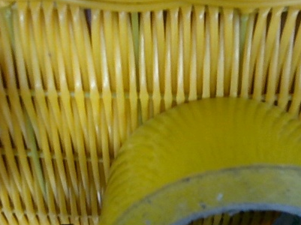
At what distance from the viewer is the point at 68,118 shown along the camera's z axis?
0.424ft

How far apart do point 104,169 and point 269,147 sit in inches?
3.13

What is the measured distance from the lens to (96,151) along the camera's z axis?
136mm

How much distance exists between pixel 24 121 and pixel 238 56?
0.311 feet

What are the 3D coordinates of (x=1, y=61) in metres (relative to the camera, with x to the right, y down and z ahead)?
(-0.059, -0.020, 0.118)

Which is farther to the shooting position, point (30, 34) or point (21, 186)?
point (21, 186)

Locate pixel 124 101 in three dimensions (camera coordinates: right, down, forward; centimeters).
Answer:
(-1.1, -0.4, 12.6)

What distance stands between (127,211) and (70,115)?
56 mm

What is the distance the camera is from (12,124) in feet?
0.427

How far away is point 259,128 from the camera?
10.3cm

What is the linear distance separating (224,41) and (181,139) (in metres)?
0.043

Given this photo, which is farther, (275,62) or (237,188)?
(275,62)

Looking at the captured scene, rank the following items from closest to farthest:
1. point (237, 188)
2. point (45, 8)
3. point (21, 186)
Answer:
1. point (237, 188)
2. point (45, 8)
3. point (21, 186)

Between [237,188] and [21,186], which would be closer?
[237,188]

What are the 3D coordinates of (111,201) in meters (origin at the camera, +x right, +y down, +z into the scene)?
(-0.014, 0.032, 0.104)

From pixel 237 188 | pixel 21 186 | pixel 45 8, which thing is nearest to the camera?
pixel 237 188

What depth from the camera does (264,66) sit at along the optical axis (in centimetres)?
12.0

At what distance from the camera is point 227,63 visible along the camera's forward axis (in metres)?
0.120

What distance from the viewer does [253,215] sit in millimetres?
154

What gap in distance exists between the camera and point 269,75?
0.400 feet

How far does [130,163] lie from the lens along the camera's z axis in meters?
0.111

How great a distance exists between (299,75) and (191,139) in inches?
2.27
